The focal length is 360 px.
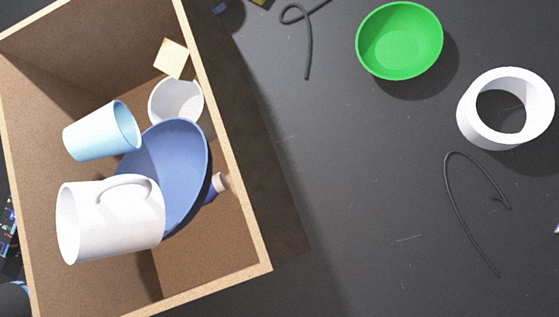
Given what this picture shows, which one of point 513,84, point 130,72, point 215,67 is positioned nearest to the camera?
point 215,67

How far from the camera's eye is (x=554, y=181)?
18.33 inches

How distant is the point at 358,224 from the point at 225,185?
20.6cm

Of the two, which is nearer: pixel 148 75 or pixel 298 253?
pixel 298 253

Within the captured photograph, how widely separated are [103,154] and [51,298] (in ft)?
0.582

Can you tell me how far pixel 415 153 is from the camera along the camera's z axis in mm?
513

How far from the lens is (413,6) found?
515 millimetres

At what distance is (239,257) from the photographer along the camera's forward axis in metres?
0.549

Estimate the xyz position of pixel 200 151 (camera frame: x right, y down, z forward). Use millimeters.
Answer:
(-110, -10, 494)

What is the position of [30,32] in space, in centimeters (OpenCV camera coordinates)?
(-31.3, -15.9, 44.9)

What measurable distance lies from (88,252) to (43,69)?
326 millimetres

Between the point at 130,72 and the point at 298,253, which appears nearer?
the point at 298,253

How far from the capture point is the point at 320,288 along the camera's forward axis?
0.515m

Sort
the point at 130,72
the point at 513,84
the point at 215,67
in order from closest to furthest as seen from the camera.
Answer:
the point at 215,67, the point at 513,84, the point at 130,72

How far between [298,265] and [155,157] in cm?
26.4

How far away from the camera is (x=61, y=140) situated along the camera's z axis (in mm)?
495

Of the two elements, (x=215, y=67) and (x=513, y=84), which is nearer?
(x=215, y=67)

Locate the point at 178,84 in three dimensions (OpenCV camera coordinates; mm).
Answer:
(-156, -115, 555)

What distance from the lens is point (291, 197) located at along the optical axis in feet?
1.778

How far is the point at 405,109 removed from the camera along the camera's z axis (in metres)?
0.526

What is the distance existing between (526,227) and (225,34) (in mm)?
505

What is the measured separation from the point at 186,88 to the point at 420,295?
46.2 centimetres

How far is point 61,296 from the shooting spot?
400 millimetres
